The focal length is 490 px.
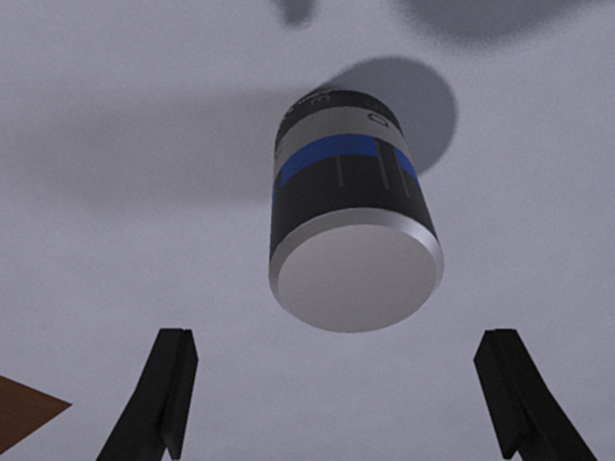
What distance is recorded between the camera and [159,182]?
302mm

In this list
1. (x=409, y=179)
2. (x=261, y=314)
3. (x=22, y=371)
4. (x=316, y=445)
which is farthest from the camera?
(x=316, y=445)

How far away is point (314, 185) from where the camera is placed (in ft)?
0.663

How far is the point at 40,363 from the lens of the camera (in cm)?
42.4

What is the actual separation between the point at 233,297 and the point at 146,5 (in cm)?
21.1

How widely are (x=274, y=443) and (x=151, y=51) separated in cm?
42.8

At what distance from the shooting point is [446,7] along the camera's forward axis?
23.9 cm

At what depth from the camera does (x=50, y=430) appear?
19.70 inches

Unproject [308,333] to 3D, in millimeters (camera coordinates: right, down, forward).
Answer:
(1, 85, 405)

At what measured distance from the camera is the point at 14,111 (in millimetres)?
269

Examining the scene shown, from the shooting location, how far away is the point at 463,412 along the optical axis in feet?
1.630

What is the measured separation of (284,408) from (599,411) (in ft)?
1.052

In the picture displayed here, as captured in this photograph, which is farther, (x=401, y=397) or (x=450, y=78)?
(x=401, y=397)

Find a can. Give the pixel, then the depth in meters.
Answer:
(349, 217), 0.184 meters

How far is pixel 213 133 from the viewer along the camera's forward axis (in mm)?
281

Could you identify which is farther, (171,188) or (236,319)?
(236,319)

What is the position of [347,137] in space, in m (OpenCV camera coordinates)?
(0.018, -0.042, 0.223)

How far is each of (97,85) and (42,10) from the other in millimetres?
41
